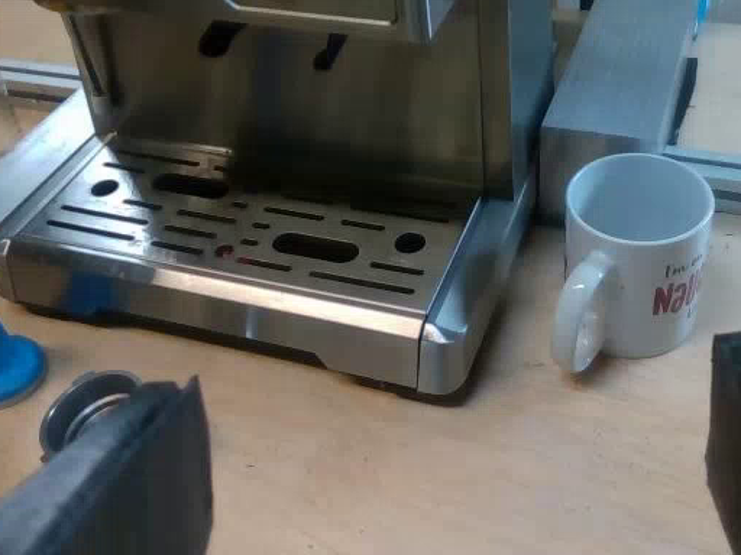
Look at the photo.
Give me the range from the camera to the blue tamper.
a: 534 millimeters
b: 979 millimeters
a
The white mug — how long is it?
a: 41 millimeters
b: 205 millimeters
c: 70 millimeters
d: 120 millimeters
d
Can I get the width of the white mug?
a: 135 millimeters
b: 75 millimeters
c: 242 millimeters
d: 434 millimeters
b
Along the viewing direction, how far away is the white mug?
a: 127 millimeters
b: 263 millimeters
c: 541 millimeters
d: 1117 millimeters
c
